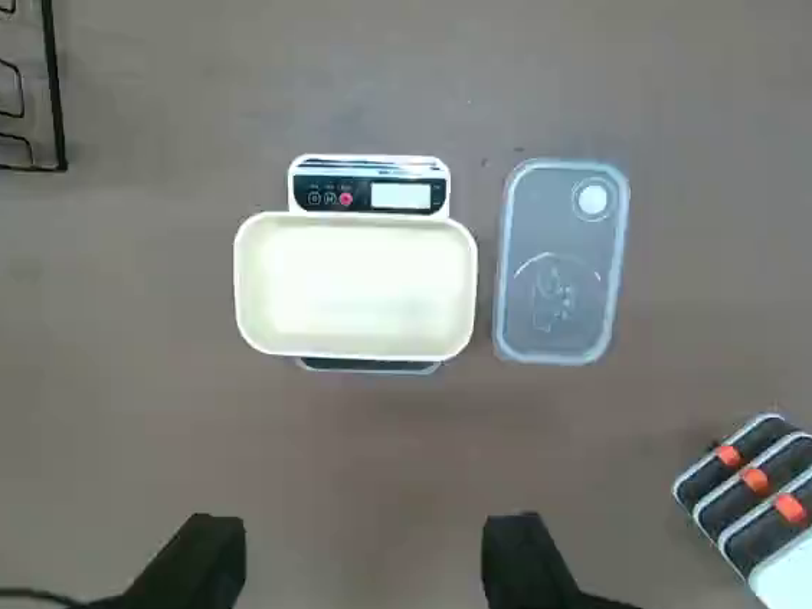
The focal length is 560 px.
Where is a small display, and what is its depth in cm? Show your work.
Position in the image: (388, 195)
Edges: (370, 195), (430, 197)
Apparent span = √((430 − 370)² + (197 − 195)²) = 60 px
Physical span ≈ 5.5 cm
Depth = focal length × physical span ÷ apparent span = 560 × 5.5 ÷ 60 = 51.3 cm
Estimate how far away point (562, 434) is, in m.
0.577
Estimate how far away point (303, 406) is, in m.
0.583
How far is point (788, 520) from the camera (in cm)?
44.9
